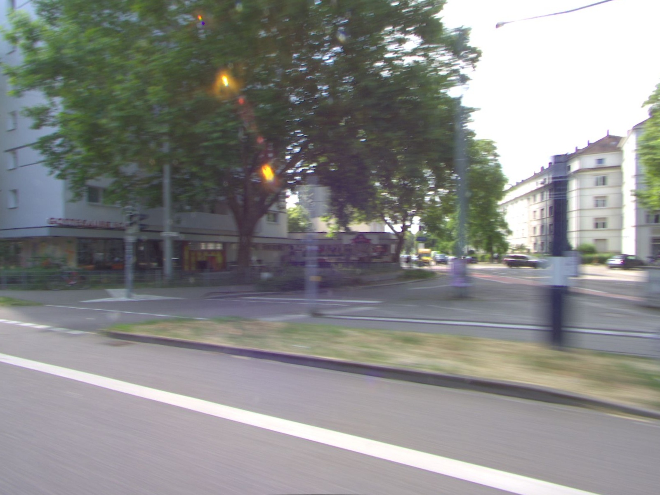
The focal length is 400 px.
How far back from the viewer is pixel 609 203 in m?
60.0

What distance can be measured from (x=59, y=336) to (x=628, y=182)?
2596 inches

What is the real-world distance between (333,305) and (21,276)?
15924 mm

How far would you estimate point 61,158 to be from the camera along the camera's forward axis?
843 inches

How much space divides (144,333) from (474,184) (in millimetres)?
39864

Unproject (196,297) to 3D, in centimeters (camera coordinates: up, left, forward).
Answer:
(-194, 545, 1629)

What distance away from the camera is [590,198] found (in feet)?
200

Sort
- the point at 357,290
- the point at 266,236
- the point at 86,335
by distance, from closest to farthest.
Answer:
the point at 86,335 < the point at 357,290 < the point at 266,236

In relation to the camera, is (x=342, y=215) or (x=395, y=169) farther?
(x=342, y=215)

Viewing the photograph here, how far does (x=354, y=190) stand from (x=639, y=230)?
1794 inches

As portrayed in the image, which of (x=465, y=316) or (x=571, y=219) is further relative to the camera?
(x=465, y=316)

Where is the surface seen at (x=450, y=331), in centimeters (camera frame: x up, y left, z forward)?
(-158, -236, 802)

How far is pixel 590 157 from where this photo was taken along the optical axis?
202 ft

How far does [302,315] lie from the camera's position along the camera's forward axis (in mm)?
10615

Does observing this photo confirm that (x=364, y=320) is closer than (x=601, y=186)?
Yes

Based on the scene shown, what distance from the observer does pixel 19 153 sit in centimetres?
2927

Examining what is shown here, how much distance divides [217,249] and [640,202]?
43.7 meters

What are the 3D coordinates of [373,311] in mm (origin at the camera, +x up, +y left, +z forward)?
(-1698, -1175, 11221)

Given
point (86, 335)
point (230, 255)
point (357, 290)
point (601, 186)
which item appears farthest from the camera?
point (601, 186)

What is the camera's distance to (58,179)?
73.9ft

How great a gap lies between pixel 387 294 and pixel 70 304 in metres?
11.9

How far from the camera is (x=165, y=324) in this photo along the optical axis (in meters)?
8.46

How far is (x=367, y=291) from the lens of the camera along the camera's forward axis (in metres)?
19.7
